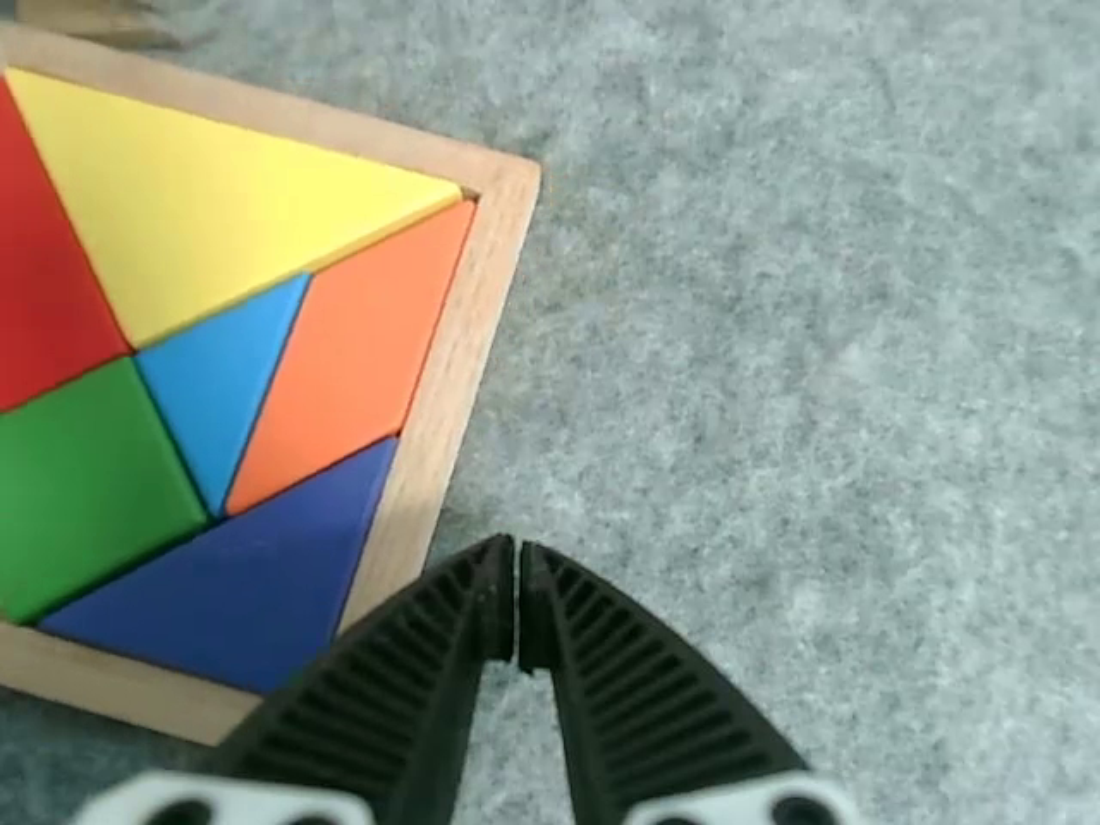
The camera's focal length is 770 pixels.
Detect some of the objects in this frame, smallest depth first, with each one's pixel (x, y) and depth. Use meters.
- dark blue triangle block: [255, 598], 0.133 m
- green square block: [93, 482], 0.136 m
- light blue triangle block: [208, 380], 0.142 m
- red triangle block: [57, 325], 0.142 m
- orange parallelogram block: [348, 373], 0.143 m
- wooden puzzle tray: [246, 332], 0.145 m
- yellow triangle block: [179, 217], 0.149 m

